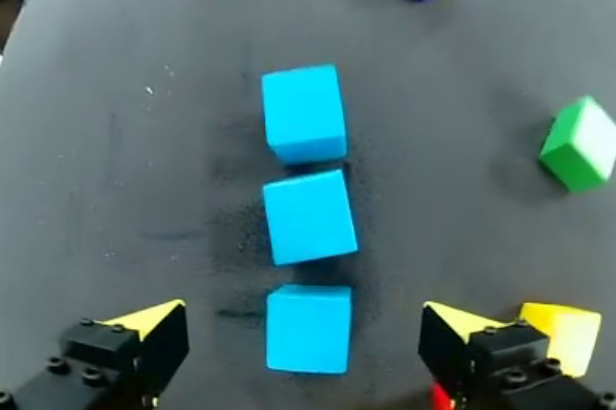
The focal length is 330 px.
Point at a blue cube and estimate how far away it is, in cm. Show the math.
Position in the image: (303, 98)
Endpoints: (265, 120), (341, 111)
Span in pixels = √((341 − 265)² + (120 − 111)²) = 77 px
True span ≈ 2.9 cm
Depth = focal length × true span / span in pixels = 330 × 2.9 / 77 = 12.4 cm
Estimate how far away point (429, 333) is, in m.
0.100
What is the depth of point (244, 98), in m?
0.162
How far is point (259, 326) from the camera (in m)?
0.141
